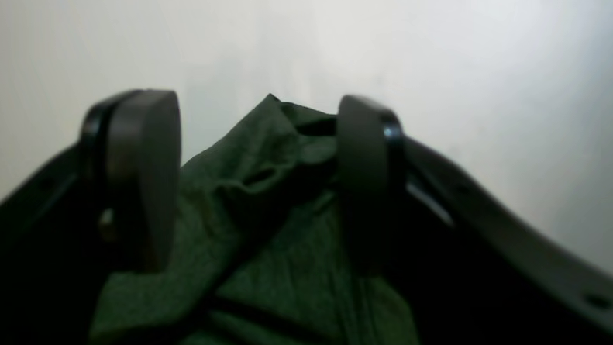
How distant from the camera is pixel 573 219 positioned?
0.21 m

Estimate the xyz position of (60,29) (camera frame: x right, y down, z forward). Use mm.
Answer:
(-211, -122, 334)

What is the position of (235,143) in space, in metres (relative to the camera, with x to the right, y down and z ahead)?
(-0.041, -0.017, 0.240)

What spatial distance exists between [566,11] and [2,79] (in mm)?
410

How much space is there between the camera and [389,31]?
0.851ft

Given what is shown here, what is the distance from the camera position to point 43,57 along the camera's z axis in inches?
12.90

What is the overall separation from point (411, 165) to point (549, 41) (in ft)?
0.64

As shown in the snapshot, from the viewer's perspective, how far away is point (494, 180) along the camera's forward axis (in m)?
0.22

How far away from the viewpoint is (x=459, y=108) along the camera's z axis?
23.5 centimetres

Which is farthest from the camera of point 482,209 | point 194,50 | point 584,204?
point 194,50

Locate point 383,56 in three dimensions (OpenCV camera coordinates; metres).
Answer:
(0.045, -0.069, 0.256)

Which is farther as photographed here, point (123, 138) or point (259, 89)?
point (259, 89)

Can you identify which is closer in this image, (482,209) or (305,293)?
(482,209)

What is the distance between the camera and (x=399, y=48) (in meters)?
0.26

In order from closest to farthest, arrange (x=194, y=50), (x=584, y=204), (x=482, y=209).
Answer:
(x=482, y=209) < (x=584, y=204) < (x=194, y=50)

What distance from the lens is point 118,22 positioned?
0.32 metres

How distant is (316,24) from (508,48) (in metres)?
0.11

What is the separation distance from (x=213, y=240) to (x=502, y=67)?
0.18 metres

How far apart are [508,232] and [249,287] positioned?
177 millimetres

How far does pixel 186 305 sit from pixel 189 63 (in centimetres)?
16.2

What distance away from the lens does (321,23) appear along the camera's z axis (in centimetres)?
27.2

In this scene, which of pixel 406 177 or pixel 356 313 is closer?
pixel 406 177

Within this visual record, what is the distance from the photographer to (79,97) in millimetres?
305
